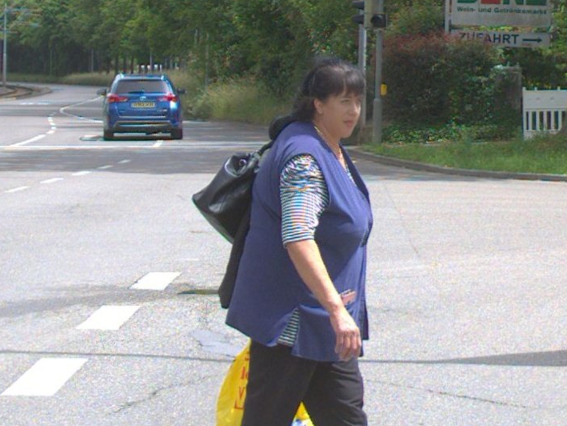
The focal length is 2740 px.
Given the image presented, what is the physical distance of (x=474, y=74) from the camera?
53.3 meters

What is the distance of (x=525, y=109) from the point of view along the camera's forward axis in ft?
176

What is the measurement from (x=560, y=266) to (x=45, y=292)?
5185mm

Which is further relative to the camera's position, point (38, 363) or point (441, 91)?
point (441, 91)

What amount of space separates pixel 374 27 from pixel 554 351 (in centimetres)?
4430

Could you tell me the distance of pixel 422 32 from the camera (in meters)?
55.2

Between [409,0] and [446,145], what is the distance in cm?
1026

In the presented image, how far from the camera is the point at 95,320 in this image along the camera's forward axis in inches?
648

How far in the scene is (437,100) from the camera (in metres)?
53.3

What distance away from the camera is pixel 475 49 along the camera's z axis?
176 ft

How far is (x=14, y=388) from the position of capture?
13089mm

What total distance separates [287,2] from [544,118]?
21.1m

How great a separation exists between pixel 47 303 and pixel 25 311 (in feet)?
1.92

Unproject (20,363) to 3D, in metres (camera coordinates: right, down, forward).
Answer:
(-1.35, 0.76, 14.13)

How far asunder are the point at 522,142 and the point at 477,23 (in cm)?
786

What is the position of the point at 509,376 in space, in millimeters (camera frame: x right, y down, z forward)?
(1147, 824, 13909)

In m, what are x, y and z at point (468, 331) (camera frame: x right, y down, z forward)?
(1.09, 0.70, 16.20)

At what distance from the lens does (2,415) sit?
12.2 m

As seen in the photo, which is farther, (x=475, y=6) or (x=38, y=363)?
(x=475, y=6)

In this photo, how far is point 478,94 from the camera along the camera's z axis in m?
53.7
